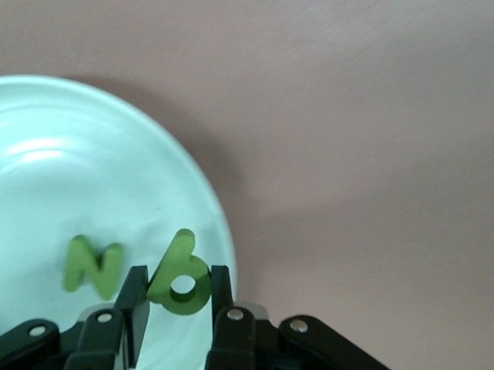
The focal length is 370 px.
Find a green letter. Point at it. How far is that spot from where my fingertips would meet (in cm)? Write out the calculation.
Where the fingertips would meet: at (178, 284), depth ≈ 16.4 cm
Green letter: at (102, 270), depth ≈ 20.3 cm
Forward = object depth − fingertip depth = 20.3 − 16.4 = 3.9 cm
Right of the fingertips ≈ -4.5 cm
Down from the fingertips ≈ 0.7 cm
Total distance = √(forward² + right² + down²) = √(3.9² + (-4.5)² + 0.7²) = 6.0 cm
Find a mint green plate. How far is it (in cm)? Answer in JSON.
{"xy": [15, 165], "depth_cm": 20.2}
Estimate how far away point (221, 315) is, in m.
0.117
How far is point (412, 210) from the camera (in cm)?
19.9
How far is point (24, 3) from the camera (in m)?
0.194
